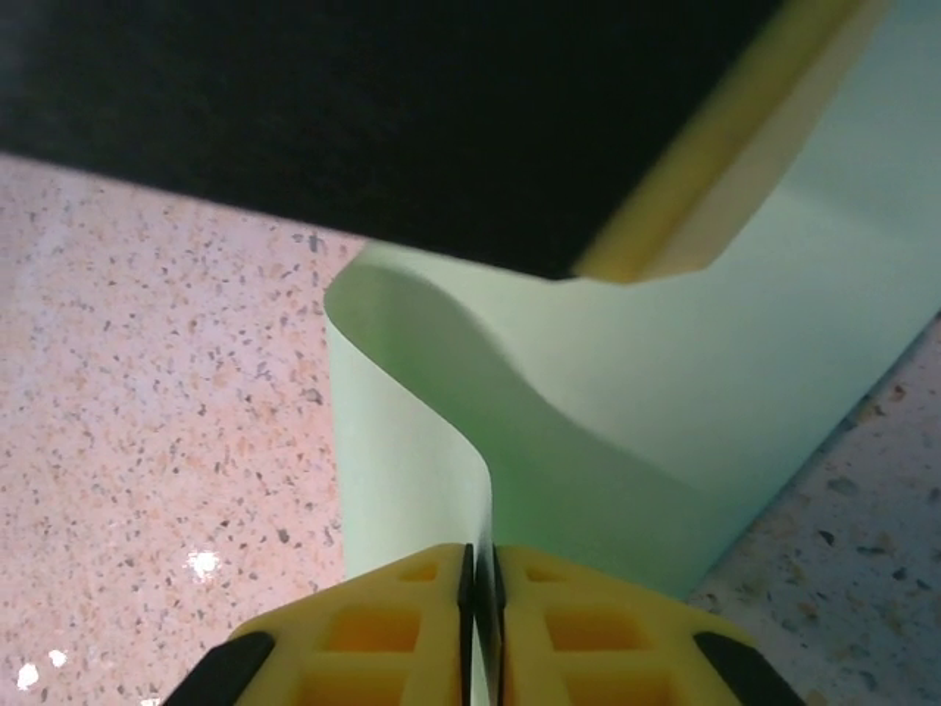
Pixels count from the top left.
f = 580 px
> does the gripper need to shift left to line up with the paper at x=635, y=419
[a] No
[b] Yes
a
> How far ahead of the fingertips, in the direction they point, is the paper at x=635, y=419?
19 mm.
